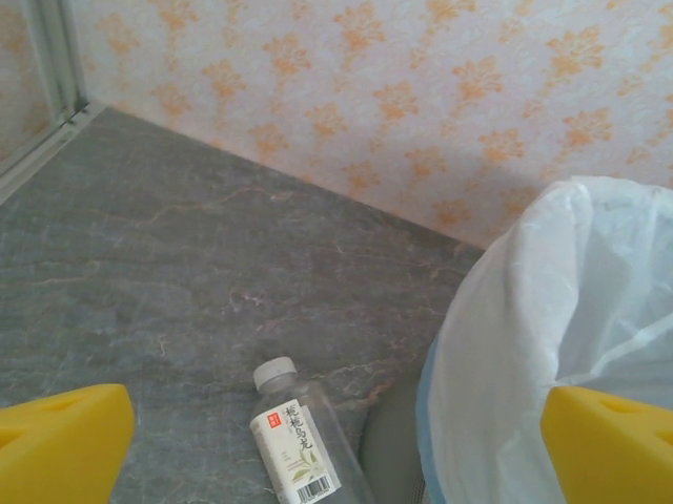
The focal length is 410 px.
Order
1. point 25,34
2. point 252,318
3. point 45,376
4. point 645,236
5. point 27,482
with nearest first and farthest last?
point 27,482
point 645,236
point 45,376
point 252,318
point 25,34

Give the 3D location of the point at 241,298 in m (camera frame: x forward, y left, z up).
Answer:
(0.463, 0.101, -0.051)

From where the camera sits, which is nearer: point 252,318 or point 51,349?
point 51,349

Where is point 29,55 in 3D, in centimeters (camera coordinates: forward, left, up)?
(51.0, 37.5, 24.7)

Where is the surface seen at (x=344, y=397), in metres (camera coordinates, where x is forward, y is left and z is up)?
(0.432, -0.014, -0.151)

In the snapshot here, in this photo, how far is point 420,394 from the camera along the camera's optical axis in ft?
0.896

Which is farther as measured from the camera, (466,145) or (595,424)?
(466,145)

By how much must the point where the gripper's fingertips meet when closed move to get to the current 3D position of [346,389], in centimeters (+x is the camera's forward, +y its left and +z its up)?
(34.4, -1.5, -11.0)

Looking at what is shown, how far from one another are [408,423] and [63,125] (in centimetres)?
57.9

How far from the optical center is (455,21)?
42.5 centimetres

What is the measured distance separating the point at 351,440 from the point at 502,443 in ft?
0.852

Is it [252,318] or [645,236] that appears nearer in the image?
[645,236]

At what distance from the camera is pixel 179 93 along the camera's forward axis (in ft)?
1.835

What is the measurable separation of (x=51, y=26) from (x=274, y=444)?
1.802 feet

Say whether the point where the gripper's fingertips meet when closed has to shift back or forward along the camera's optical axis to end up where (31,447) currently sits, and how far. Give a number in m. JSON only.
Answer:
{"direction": "back", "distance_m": 0.029}

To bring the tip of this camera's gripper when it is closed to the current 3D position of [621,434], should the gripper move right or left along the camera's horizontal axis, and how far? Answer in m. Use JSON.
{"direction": "right", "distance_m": 0.048}

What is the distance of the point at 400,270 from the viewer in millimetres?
559

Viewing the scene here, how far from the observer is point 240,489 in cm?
35.5

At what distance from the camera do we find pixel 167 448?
1.171ft

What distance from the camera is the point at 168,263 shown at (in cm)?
46.3

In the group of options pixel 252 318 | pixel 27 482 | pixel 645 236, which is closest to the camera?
pixel 27 482

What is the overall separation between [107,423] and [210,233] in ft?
1.424

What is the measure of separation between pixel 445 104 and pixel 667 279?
295 millimetres

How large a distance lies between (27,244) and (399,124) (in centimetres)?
44.1

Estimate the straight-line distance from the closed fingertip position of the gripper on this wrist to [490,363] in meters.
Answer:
0.124

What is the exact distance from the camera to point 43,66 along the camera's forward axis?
532 millimetres

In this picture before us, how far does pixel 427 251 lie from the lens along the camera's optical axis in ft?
1.959
